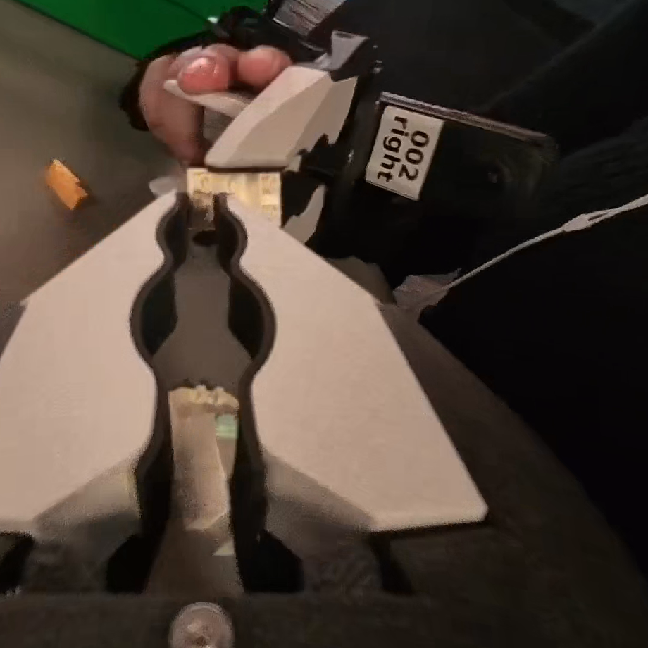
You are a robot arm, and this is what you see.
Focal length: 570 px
What depth would a depth sensor at the camera report for the point at column 646, row 5?
1) 11.3 cm
2) 36.6 cm
3) 20.4 cm
=> 2
is the point at column 368, row 334 more distant from the lens than the point at column 96, row 449
1) Yes
2) No
=> 1
Which one's nearer, the point at column 606, row 58 or the point at column 354, row 191?
1) the point at column 354, row 191
2) the point at column 606, row 58
=> 1
From the point at column 137, row 422, how far is the point at column 96, row 449 in centimetres?
=> 0.6 cm
